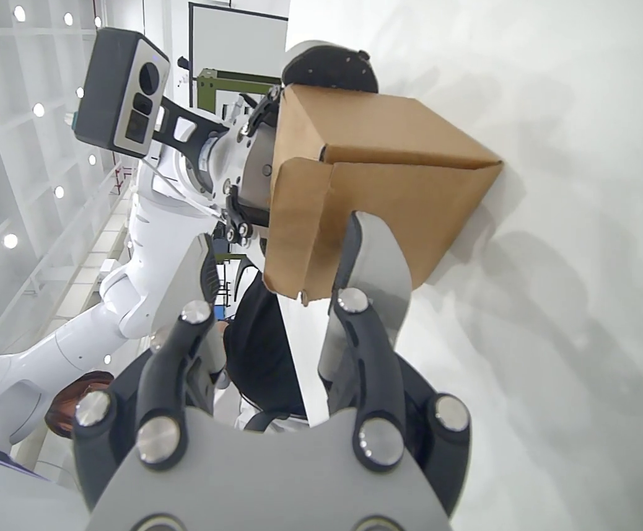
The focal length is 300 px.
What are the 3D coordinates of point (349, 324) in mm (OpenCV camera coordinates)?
(7, 16, 84)

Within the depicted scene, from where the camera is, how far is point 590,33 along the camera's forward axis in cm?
8.8

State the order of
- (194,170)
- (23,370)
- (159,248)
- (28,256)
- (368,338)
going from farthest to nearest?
(28,256) > (23,370) > (159,248) > (194,170) > (368,338)

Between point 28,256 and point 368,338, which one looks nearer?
point 368,338

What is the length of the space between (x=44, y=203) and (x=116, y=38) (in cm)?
587.5

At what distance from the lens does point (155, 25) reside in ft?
13.610

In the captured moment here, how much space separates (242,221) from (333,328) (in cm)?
12.9

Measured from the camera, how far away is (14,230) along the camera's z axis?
3650mm

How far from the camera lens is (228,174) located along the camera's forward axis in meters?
0.206

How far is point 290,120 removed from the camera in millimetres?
140

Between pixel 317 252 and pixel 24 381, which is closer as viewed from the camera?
pixel 317 252

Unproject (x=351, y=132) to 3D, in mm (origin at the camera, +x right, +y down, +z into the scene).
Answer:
(12, -55, 117)

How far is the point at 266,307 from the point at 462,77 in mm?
540

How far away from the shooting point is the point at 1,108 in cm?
302.3

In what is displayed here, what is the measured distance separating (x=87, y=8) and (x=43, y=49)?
137.1 cm

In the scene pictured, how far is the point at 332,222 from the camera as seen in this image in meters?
0.126

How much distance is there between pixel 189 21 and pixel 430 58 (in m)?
1.460

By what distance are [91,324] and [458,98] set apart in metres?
0.551

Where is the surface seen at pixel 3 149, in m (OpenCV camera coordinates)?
(-4.313, -1.536, 3.174)

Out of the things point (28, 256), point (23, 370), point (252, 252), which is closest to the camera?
point (252, 252)

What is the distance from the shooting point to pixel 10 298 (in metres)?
3.601

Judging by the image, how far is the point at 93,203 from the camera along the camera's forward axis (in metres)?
5.170

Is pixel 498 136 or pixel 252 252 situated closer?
pixel 498 136
